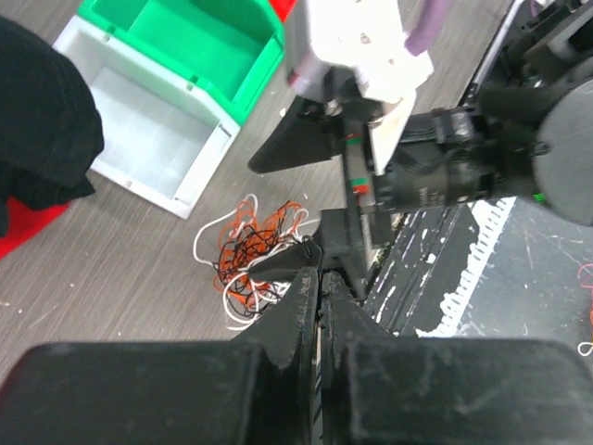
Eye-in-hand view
distance camera point (x=101, y=250)
Measure in cm. A rough figure will do. Answer: 46 centimeters
Point (x=533, y=189) vs point (x=25, y=237): is the first one nearer the camera? Answer: yes
What's the depth of point (x=485, y=253) in this frame, in cm? A rough figure will do. Answer: 52 centimeters
What depth would a depth sensor at the camera report for point (x=131, y=198), in cm? A rough figure will do. Answer: 47 centimeters
Quick one: point (x=474, y=358) or point (x=181, y=145), which is farther out from the camera? Answer: point (x=181, y=145)
How far is point (x=131, y=198) located from point (x=25, y=237), in cm? A rough figure will do. Answer: 11 centimeters
Could you tell me how far apart point (x=181, y=145) and point (x=533, y=189) really are, in cm? A rough figure will do. Answer: 40 centimeters
